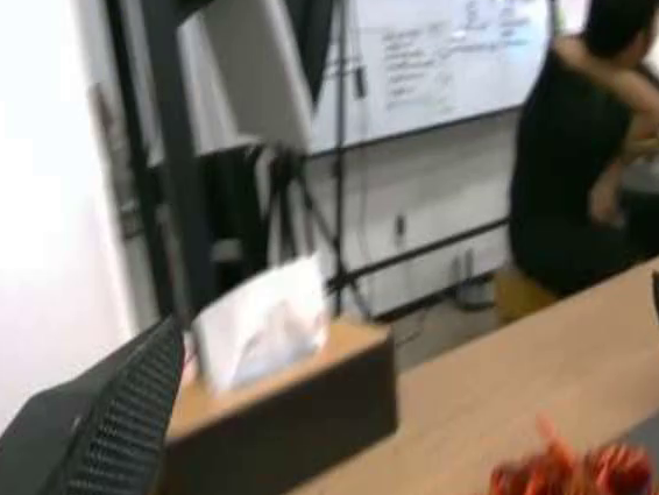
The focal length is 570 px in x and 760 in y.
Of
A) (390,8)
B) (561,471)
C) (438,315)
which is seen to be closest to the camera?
(561,471)

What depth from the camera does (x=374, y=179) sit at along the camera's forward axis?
2.728 meters

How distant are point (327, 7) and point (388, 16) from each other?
136.7 centimetres

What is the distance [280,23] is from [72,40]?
604 mm

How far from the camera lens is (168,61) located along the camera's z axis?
2.142 ft

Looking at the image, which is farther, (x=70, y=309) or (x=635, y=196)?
(x=635, y=196)

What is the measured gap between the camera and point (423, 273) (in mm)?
2912

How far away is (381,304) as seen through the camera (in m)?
2.846

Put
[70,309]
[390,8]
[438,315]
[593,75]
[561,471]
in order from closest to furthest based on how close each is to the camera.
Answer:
[561,471], [70,309], [593,75], [390,8], [438,315]

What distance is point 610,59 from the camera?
165.5 centimetres

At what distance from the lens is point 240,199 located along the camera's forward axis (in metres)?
2.429

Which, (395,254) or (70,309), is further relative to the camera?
(395,254)

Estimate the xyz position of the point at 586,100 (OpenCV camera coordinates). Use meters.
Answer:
(0.779, -0.334, 1.676)

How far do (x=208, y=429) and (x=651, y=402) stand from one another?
1.307ft

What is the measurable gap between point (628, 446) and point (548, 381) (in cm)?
16.0

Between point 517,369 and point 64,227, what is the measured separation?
0.457 metres

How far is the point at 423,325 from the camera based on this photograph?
112.14 inches

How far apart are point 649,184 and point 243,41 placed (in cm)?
137.7

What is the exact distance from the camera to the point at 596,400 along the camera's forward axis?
0.529 metres

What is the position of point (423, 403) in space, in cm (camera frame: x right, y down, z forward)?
(10.0, 12.4, 59.4)

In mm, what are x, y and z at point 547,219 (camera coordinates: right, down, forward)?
(706, -67, 1792)

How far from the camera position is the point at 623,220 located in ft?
5.909

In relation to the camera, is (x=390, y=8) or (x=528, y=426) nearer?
(x=528, y=426)
